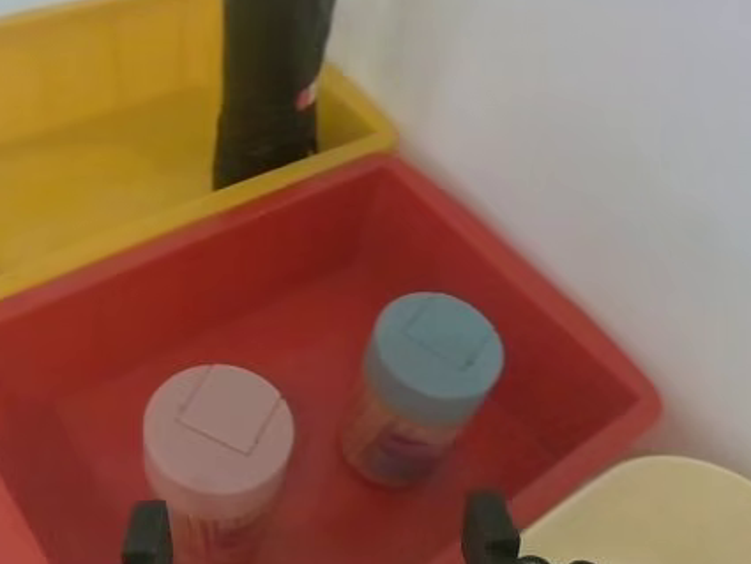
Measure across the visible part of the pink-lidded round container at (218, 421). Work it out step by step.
Physical size ≈ 4.4 cm
Opposite edges: (145, 468), (285, 468)
Apparent size = 285 − 145 = 140 px
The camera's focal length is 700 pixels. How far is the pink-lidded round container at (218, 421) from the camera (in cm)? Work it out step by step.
Distance from the camera = focal length × physical size ÷ apparent size = 700 × 4.4 ÷ 140 = 22.0 cm
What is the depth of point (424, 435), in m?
0.266
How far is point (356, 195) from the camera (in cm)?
33.3
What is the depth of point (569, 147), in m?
0.279
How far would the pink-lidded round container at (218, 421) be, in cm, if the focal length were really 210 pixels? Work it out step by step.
Distance from the camera = focal length × physical size ÷ apparent size = 210 × 4.4 ÷ 140 = 6.6 cm
